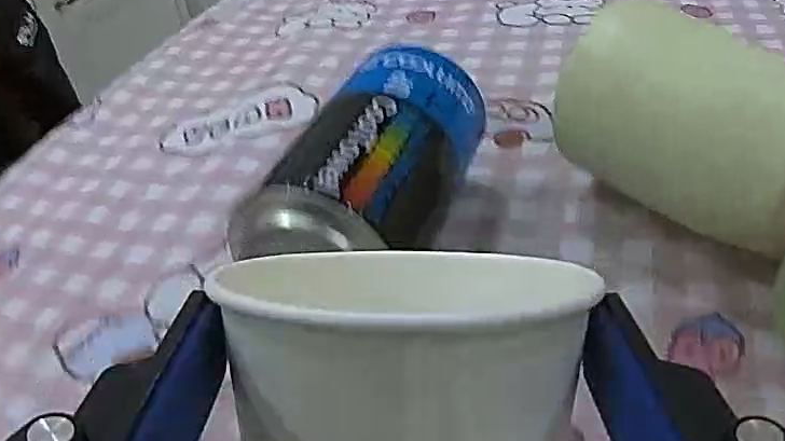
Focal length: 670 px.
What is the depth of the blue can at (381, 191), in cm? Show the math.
Physical size ≈ 5.9 cm
Opposite edges: (307, 128), (435, 236)
Size in pixels = √((435 − 307)² + (236 − 128)²) = 167 px
Depth = focal length × physical size / size in pixels = 670 × 5.9 / 167 = 23.7 cm
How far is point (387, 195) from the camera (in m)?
0.214
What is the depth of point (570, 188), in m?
0.290
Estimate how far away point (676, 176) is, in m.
0.224
